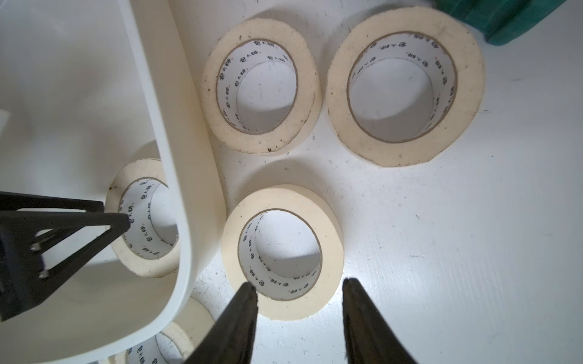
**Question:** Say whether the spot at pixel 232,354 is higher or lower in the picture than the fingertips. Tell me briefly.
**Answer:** The spot at pixel 232,354 is lower in the picture.

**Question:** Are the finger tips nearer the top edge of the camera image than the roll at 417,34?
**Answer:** No.

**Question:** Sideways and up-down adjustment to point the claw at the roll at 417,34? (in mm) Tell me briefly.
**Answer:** 94 millimetres to the right and 111 millimetres up, roughly.

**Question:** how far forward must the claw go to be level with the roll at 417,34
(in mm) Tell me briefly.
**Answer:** Approx. 127 millimetres.

